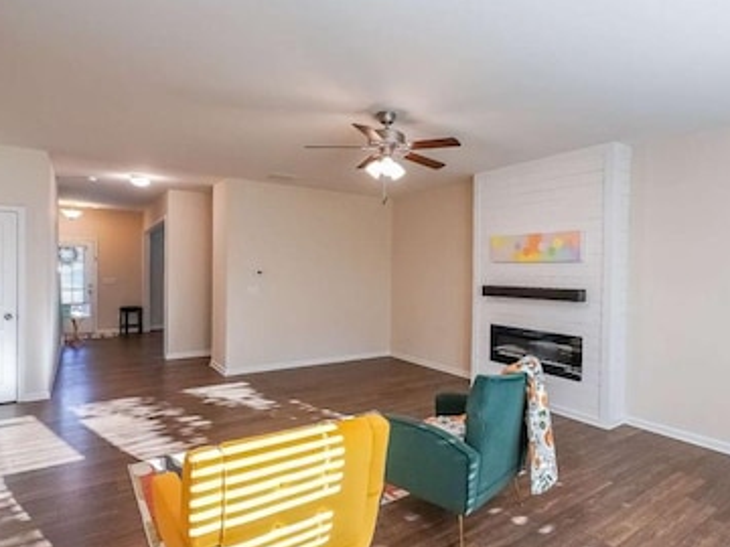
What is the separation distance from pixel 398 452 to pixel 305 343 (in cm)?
486

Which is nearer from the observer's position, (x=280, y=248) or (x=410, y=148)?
(x=410, y=148)

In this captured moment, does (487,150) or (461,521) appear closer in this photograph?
(461,521)

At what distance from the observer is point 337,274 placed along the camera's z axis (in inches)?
304

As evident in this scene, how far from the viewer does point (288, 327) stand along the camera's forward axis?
7.33 metres

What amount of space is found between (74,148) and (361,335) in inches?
176

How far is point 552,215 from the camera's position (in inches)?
193

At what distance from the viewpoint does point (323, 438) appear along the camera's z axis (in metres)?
1.71

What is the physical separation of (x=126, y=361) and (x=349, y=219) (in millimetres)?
4026

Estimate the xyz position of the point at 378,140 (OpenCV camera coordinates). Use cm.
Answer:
(14, -103, 378)

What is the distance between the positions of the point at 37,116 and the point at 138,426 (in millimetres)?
2756

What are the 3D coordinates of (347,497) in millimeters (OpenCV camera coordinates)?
(-49, 864, 1842)

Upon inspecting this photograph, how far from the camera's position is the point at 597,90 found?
3.12 metres

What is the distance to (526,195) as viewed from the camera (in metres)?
5.21

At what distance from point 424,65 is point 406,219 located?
15.8ft

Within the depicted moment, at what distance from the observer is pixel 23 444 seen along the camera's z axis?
167 inches

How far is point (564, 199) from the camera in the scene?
4.78m

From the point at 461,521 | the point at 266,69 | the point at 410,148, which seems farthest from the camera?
the point at 410,148

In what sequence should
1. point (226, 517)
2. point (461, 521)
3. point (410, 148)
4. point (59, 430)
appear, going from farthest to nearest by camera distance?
point (59, 430) → point (410, 148) → point (461, 521) → point (226, 517)

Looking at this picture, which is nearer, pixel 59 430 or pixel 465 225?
pixel 59 430

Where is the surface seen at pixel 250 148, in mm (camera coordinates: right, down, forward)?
(-1113, -1269, 5138)

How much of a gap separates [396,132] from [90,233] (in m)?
9.17

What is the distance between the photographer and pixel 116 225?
11.1 metres
